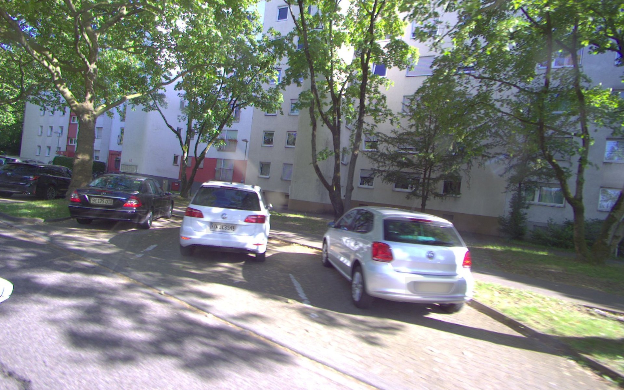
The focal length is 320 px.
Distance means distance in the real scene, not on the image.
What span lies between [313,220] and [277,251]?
27.6 ft

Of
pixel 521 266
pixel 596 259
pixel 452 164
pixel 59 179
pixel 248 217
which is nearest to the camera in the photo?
pixel 248 217

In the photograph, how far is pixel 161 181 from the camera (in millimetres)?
31911

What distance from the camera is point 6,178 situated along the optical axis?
1198cm

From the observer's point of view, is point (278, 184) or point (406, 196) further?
point (278, 184)

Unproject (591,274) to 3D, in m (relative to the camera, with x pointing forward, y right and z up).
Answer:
(9.44, 8.17, -1.99)

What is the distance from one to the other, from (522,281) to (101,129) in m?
46.7

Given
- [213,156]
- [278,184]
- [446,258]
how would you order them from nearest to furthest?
[446,258] → [278,184] → [213,156]

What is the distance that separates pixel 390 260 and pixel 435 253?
1.95ft

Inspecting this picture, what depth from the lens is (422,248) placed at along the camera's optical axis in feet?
14.2

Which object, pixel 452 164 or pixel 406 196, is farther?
pixel 406 196

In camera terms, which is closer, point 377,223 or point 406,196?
point 377,223

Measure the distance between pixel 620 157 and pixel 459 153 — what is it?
9036 millimetres

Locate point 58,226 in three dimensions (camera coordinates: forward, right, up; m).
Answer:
(8.04, -6.38, -0.55)

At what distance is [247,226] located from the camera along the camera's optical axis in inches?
245

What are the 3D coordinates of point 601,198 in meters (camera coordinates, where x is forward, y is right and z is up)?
(18.87, 16.94, 0.31)

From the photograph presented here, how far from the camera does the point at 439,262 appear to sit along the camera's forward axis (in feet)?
14.1

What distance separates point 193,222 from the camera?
239 inches

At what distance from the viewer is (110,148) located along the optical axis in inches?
1538

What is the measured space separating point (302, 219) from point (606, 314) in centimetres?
1184

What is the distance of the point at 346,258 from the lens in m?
5.59

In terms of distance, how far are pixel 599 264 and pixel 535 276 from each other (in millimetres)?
4754

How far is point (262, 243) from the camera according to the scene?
629cm
